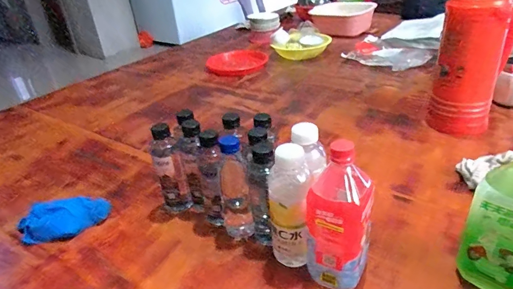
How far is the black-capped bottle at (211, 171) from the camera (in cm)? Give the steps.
Edge pixels: (208, 129), (212, 224)
Actual span ≈ 16.8 cm
Apparent span = √((212 − 208)² + (224 − 129)²) = 95 px
Focal length ≈ 360 px
Distance = focal length × actual span / apparent span = 360 × 16.8 / 95 = 63.7 cm
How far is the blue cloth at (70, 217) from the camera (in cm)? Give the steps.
Edge pixels: (16, 226), (111, 210)
Actual span ≈ 18.7 cm
Apparent span = √((111 − 16)² + (226 − 210)²) = 96 px
Distance = focal length × actual span / apparent span = 360 × 18.7 / 96 = 70.1 cm
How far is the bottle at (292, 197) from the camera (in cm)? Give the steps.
Edge pixels: (293, 143), (284, 265)
Actual span ≈ 17.8 cm
Apparent span = √((293 − 284)² + (265 − 143)²) = 122 px
Distance = focal length × actual span / apparent span = 360 × 17.8 / 122 = 52.5 cm
